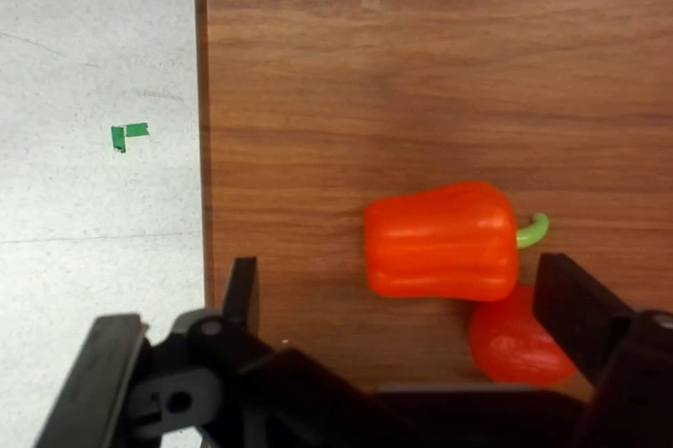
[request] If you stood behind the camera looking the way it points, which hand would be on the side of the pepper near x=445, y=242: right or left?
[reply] right
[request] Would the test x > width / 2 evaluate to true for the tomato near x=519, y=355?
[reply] yes
